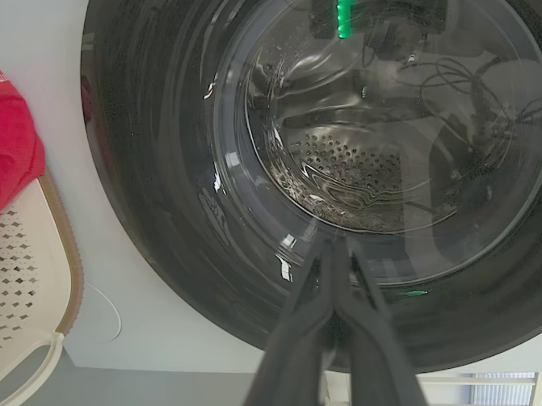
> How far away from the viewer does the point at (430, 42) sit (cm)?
It's 27.7 cm away.
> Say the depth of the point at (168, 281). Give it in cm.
Around 38.5 cm.
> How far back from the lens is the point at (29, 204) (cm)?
Roughly 40.3 cm from the viewpoint.
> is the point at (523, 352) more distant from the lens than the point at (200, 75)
Yes
